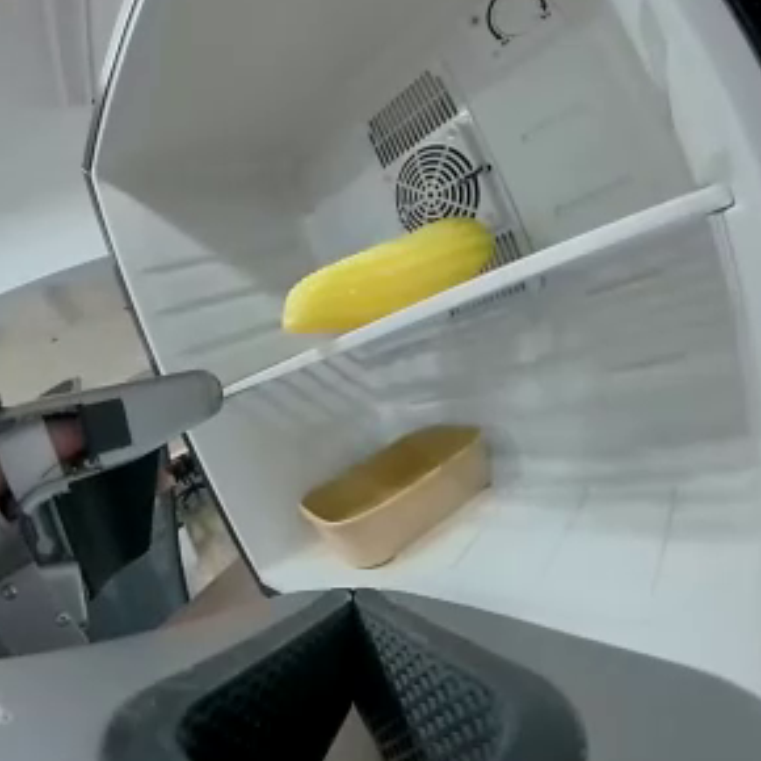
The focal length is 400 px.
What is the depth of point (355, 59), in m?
0.291
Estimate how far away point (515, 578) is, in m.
0.228
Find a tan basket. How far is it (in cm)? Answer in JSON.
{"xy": [381, 505], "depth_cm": 28.9}
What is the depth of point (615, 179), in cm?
22.4
